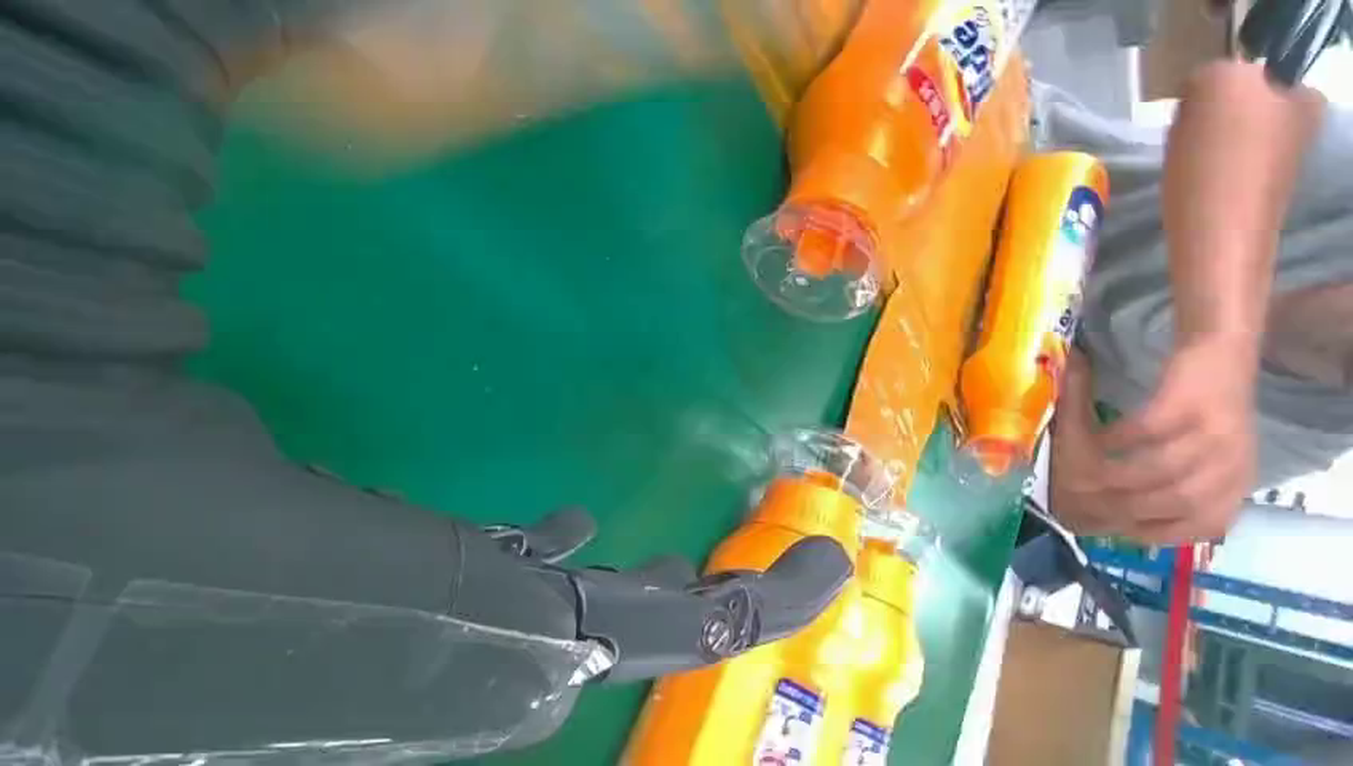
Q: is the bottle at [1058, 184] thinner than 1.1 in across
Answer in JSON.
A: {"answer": false}
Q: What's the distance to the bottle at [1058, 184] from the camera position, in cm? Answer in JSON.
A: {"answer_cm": 56.0}
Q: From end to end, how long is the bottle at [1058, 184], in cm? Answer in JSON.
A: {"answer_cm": 27.6}
